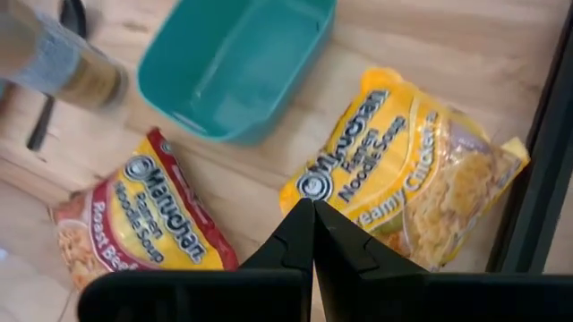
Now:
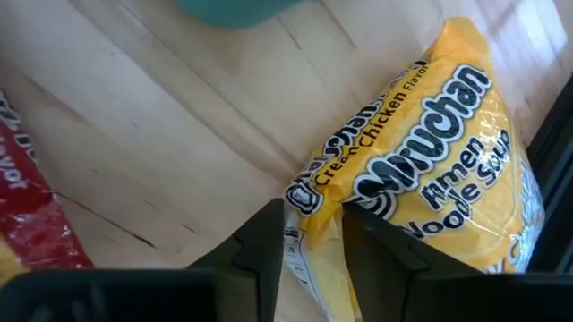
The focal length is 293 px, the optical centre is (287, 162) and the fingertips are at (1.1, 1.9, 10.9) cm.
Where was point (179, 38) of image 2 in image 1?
[244, 156]
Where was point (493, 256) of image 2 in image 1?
[395, 186]
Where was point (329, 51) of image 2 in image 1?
[314, 123]
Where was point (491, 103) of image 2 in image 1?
[386, 105]
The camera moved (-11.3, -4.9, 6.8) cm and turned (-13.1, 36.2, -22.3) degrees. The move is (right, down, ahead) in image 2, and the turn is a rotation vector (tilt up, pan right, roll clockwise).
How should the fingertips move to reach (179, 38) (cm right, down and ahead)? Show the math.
Same point in image 1: (244, 156)
Lens distortion: small
Without the rotation = (244, 156) rotated by (13.1, -36.2, 22.3) degrees = (22, 0)
Disparity in x = 22 - 179 = -157 px
Pixels from centre = 22 - 287 = -265 px
Depth = (focal length * move right - pixels from centre * move ahead) / disparity = (293 * (-11.3) - (-265) * 6.8) / (-157) = (-3310.9 - (-1802)) / (-157) = -1508.9 / (-157) = 9.6 cm
Right of the camera = (x - centre x) * depth / focal length = (179 - 287) * 9.6 / 293 = -3.5 cm
Down from the camera = (y - centre y) * depth / focal length = (38 - 162) * 9.6 / 293 = -4.1 cm
Offset = (right, down, depth) - fingertips = (-3.5, -4.1, 9.6) - (1.1, 1.9, 10.9) = (-4.6, -6.0, -1.3) cm
If I closed now, would that point be between the fingertips? no
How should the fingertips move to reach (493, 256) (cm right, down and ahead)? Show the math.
Same point in image 1: (395, 186)
Lens distortion: small
Without the rotation = (395, 186) rotated by (13.1, -36.2, 22.3) degrees = (204, 120)
Disparity in x = 204 - 493 = -289 px
Pixels from centre = 204 - 287 = -83 px
Depth = (focal length * move right - pixels from centre * move ahead) / disparity = (293 * (-11.3) - (-83) * 6.8) / (-289) = (-3310.9 - (-564.4)) / (-289) = -2746.5 / (-289) = 9.5 cm
Right of the camera = (x - centre x) * depth / focal length = (493 - 287) * 9.5 / 293 = 6.7 cm
Down from the camera = (y - centre y) * depth / focal length = (256 - 162) * 9.5 / 293 = 3.0 cm
Offset = (right, down, depth) - fingertips = (6.7, 3.0, 9.5) - (1.1, 1.9, 10.9) = (5.6, 1.1, -1.4) cm
If I closed now, would that point be between the fingertips? no
